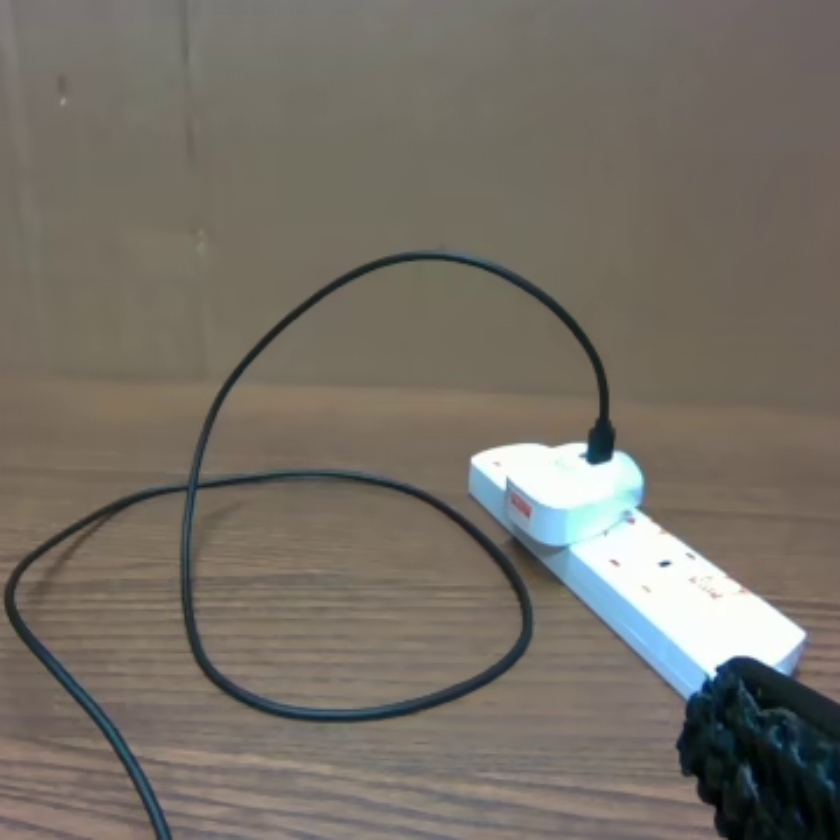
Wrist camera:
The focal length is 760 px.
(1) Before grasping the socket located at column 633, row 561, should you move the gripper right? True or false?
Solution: True.
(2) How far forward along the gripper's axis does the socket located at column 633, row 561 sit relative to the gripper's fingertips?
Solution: 24.0 centimetres.
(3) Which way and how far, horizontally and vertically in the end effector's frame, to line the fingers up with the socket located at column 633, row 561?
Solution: Right 14.1 centimetres; down 14.9 centimetres.
